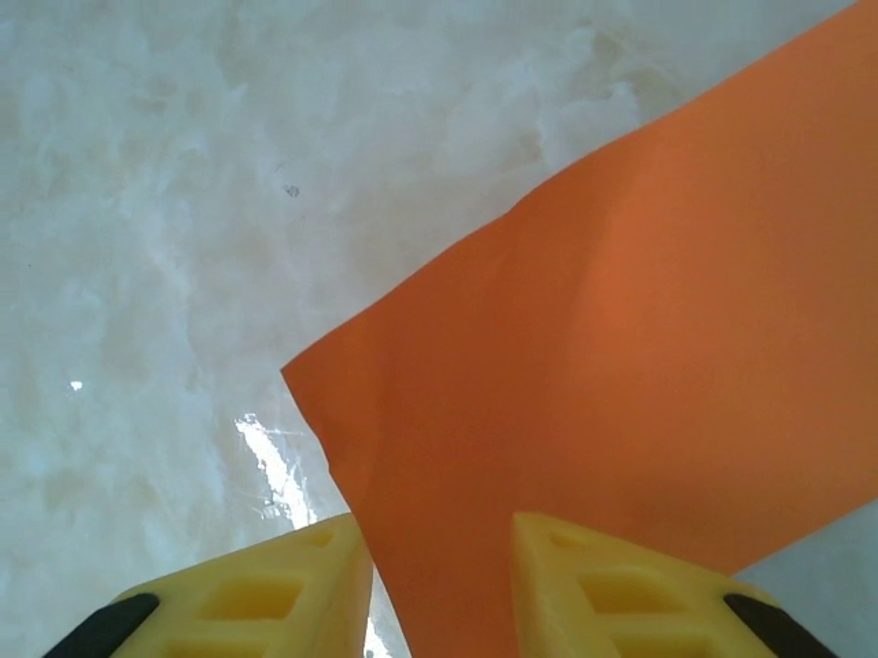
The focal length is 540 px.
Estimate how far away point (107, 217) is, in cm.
17.8
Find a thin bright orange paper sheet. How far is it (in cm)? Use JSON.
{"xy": [638, 362], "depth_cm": 13.1}
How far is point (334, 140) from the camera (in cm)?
16.6
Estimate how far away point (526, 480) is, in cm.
13.3
